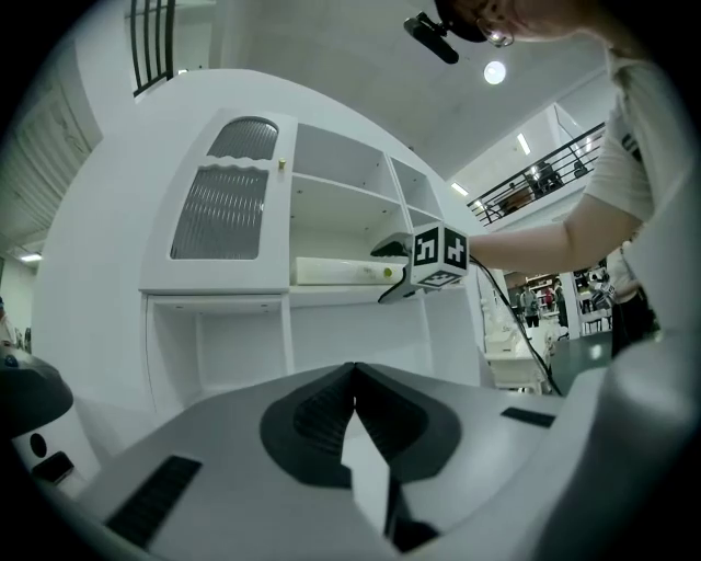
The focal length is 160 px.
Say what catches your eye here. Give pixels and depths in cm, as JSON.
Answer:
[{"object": "slab", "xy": [334, 268], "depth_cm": 36.0}]

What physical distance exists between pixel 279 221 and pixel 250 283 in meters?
0.144

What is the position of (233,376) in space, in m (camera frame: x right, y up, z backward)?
(-0.346, -0.284, -0.390)

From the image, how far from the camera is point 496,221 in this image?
4.428 metres

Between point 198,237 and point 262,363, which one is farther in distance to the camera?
point 262,363

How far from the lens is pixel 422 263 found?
23.3 centimetres

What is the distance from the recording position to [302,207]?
51.3cm

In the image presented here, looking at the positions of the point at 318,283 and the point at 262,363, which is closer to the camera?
the point at 318,283

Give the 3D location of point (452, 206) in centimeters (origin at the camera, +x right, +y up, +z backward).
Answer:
(103.1, 75.2, -143.2)

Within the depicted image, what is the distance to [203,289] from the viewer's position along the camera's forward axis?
0.756 feet

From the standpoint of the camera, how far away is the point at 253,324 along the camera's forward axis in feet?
1.505

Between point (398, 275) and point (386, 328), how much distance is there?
0.322m

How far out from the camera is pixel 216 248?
25.7 cm

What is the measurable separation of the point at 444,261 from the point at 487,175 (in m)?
7.040

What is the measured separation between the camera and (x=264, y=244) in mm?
299

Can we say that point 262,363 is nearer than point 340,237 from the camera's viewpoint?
Yes

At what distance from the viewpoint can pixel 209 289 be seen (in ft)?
0.775

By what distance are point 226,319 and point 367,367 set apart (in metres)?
0.510
